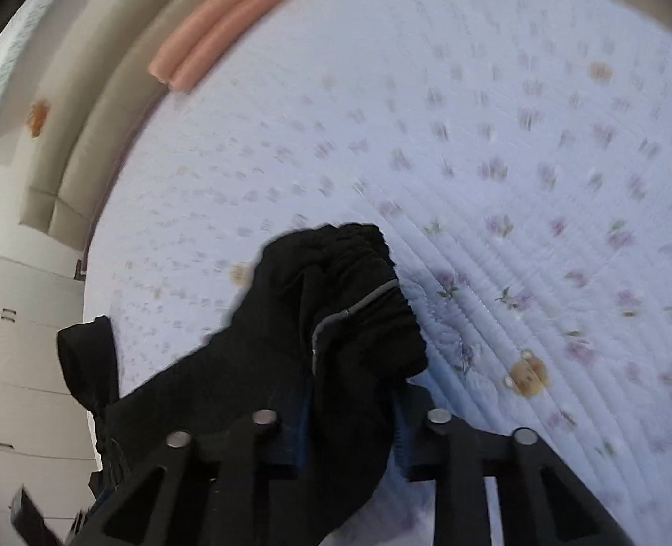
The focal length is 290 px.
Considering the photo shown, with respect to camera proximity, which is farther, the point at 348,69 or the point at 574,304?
the point at 348,69

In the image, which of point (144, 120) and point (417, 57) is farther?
point (144, 120)

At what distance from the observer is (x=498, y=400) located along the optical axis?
0.108m

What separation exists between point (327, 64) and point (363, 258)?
0.925 ft

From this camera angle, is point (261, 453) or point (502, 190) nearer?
point (261, 453)

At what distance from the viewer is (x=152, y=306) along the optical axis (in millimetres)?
351

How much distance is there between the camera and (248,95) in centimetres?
37.3

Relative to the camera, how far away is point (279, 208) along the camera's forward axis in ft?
0.757

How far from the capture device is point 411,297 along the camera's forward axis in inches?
5.79

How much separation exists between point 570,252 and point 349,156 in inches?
6.29

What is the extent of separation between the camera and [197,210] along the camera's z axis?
0.333m

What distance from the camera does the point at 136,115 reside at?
91.9 centimetres

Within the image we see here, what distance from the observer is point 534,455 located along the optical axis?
53 mm

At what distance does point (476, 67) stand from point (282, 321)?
224mm

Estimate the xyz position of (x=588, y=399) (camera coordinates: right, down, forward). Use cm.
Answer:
(11.2, 5.5, 8.2)

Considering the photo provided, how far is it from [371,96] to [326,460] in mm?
252

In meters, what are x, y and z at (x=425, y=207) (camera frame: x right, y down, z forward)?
(0.051, -0.038, 0.158)

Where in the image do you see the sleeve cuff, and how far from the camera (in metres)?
(365, 304), 0.106 metres
